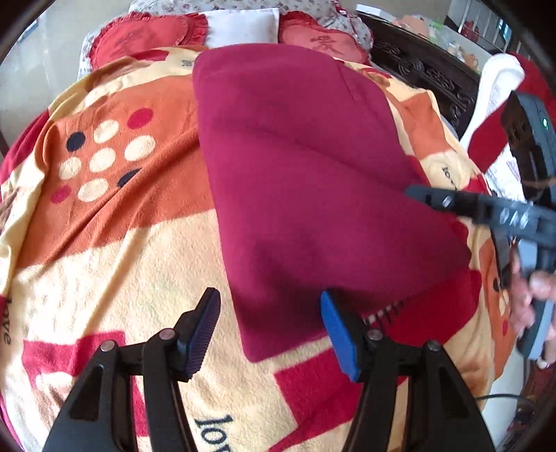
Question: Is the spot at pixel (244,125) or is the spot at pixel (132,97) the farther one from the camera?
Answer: the spot at pixel (132,97)

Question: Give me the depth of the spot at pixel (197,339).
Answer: 3.0 inches

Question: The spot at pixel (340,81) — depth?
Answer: 6.0 inches

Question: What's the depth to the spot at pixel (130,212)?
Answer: 6.3 inches

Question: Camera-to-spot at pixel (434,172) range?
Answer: 9.7 inches

